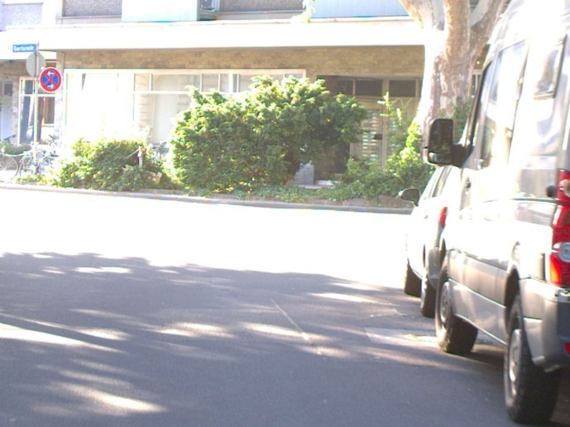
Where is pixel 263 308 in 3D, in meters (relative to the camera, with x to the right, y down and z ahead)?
(-0.19, 0.83, 18.19)

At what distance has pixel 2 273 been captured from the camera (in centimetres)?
2153

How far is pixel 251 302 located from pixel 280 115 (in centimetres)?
2320

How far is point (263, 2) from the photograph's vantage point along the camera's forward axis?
5413cm

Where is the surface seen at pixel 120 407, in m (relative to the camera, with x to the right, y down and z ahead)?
(-0.91, 1.07, 11.45)

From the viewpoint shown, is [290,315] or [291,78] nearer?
[290,315]

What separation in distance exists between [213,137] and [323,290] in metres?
23.5

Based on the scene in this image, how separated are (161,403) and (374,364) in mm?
2696

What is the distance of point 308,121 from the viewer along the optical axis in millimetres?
42109

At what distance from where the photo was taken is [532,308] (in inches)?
458

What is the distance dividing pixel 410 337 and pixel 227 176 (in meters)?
27.5

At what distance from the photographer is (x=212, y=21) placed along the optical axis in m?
53.2

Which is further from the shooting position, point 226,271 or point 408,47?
point 408,47

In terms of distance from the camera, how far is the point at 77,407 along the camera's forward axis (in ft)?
37.6

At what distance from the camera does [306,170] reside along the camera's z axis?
144 feet

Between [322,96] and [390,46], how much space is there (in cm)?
685

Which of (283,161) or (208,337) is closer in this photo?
(208,337)

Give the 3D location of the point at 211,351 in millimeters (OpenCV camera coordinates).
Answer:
(-514, 958, 14429)

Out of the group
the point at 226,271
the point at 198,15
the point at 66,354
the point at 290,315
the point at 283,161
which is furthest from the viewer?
the point at 198,15

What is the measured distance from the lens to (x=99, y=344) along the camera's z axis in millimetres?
14764

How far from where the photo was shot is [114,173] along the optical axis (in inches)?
1823

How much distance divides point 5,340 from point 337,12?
1447 inches

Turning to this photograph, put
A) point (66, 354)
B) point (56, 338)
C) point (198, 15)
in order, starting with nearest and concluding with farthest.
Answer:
point (66, 354) < point (56, 338) < point (198, 15)
